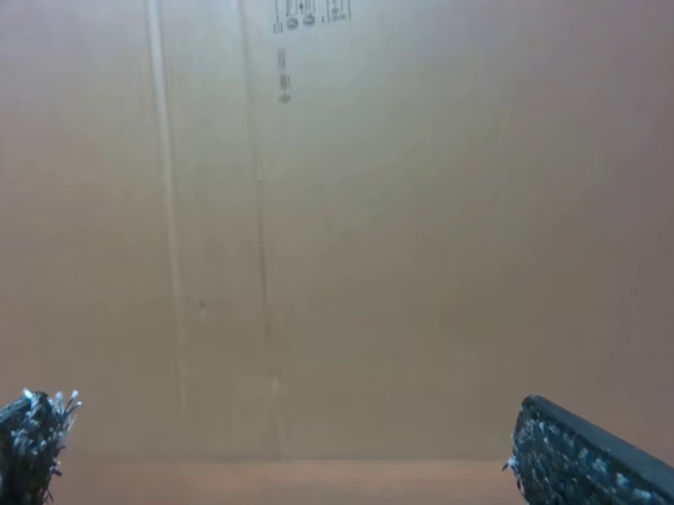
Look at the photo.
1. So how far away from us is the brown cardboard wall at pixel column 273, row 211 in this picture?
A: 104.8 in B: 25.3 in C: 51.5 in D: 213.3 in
B
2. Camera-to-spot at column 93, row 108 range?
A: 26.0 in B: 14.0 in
A
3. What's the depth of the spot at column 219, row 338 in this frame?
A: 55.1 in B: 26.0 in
B
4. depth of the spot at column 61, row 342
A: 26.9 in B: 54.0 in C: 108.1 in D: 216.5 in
A
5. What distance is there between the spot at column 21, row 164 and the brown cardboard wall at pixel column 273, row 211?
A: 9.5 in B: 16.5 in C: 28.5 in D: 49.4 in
B
